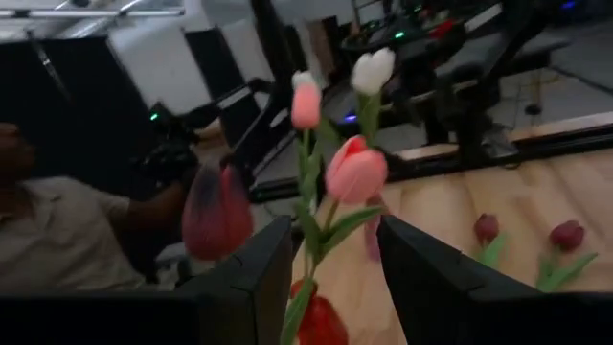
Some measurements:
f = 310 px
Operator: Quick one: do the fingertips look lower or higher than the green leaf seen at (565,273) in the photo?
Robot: higher
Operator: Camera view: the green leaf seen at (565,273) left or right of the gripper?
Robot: right
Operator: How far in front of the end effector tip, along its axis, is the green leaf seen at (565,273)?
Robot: about 213mm
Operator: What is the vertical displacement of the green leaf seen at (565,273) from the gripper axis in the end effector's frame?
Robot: down 190mm
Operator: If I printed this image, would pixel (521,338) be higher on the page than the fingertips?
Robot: no
